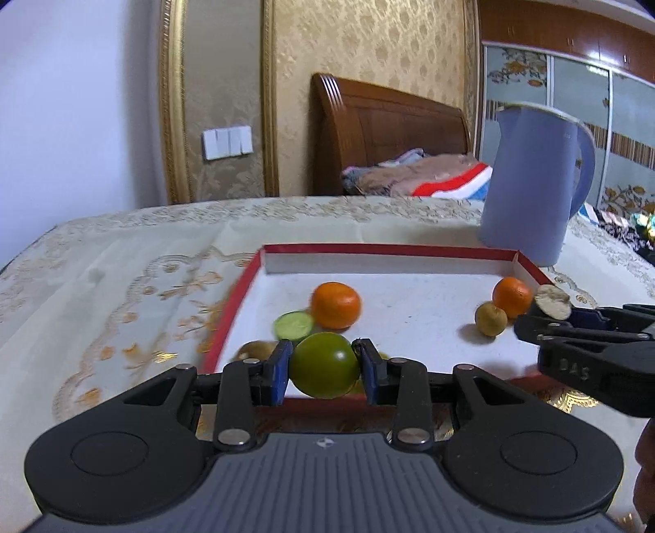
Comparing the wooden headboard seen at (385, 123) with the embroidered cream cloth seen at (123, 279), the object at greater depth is the wooden headboard.
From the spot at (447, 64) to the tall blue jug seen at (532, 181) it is 229.6 centimetres.
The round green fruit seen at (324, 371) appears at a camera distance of 12.2 centimetres.
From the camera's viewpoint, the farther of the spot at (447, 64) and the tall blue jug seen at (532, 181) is the spot at (447, 64).
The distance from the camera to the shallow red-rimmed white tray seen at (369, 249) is 33.3 centimetres.
